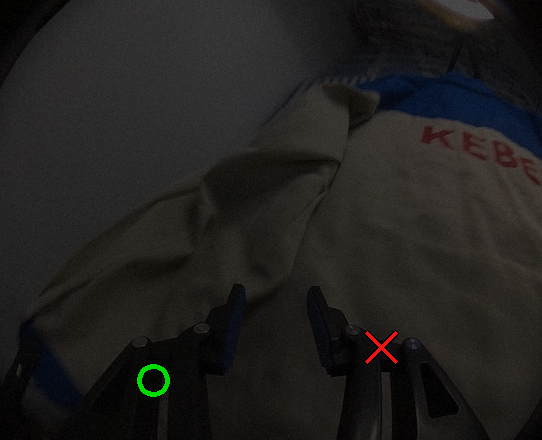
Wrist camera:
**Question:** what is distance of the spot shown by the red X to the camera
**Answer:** I'd estimate 0.065m.

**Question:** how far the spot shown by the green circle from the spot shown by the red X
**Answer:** Looks like 0.088m.

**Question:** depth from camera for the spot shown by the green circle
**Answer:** About 0.053m.

